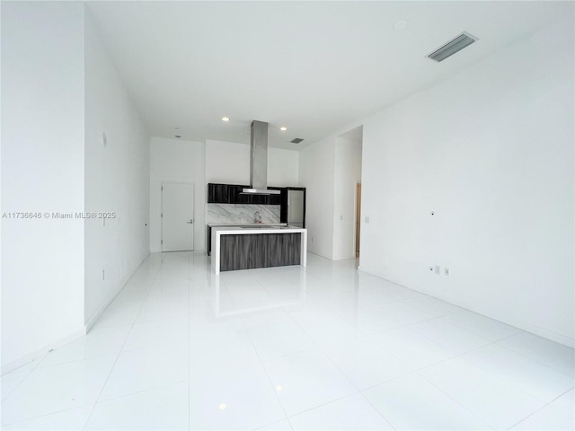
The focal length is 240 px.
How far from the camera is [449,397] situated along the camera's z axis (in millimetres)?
1549

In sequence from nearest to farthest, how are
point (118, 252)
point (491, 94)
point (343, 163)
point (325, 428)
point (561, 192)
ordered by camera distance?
point (325, 428) → point (561, 192) → point (491, 94) → point (118, 252) → point (343, 163)

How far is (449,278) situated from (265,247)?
3173mm

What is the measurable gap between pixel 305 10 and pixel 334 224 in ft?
14.1

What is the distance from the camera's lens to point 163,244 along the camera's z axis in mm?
6375

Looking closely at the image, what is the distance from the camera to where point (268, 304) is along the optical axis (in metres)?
3.01

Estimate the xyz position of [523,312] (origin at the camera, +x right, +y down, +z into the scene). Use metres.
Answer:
(2.50, 1.02, 2.52)

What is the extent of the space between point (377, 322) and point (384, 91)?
3.28m

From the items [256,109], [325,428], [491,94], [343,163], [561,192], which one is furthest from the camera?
[343,163]

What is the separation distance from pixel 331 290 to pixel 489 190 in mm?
2361

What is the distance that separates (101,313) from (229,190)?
165 inches

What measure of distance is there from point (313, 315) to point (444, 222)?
7.22ft

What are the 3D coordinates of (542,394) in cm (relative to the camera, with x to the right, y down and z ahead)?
(173, 121, 161)

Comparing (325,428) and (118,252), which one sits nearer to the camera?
(325,428)

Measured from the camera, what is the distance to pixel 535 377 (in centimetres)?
178

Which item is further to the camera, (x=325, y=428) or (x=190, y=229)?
(x=190, y=229)

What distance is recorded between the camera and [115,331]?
2.29 meters

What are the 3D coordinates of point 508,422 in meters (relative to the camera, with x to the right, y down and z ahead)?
(1.28, 1.20, 1.38)

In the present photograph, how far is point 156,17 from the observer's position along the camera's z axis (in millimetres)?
2283

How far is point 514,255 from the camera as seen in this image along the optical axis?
2.58 metres

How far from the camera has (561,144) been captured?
2252 mm

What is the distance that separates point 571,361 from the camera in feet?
6.55

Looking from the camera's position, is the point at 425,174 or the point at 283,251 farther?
the point at 283,251
